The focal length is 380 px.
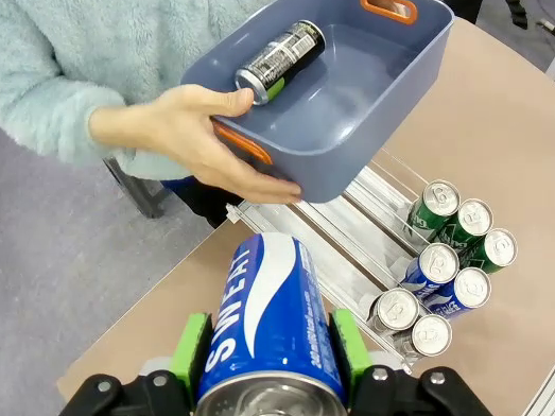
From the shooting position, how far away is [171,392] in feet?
0.319

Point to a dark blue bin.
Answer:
(365, 111)

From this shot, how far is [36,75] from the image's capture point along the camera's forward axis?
0.387m

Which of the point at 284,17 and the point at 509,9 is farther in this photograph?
the point at 509,9

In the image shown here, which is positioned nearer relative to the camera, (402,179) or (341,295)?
(341,295)

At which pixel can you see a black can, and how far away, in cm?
(281, 55), 44.1 cm

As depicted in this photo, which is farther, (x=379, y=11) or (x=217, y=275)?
(x=217, y=275)

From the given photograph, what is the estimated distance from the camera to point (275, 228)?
62.2 cm

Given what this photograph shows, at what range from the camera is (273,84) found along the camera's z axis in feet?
1.471

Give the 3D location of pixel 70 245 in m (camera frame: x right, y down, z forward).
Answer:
(-0.971, 0.176, 1.613)

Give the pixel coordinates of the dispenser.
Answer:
[350,237]

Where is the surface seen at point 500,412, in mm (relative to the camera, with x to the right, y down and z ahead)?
(356, 324, 474)

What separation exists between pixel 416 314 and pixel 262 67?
351 mm

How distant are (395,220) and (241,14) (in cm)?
40.4

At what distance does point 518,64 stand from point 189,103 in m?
0.807

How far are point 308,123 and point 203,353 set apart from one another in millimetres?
374

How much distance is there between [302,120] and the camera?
46.3cm

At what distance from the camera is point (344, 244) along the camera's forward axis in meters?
0.602

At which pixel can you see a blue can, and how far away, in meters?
(267, 308), 0.131 meters

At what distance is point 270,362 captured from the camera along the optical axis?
0.103 meters

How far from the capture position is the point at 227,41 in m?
0.424

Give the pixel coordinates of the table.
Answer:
(537, 133)
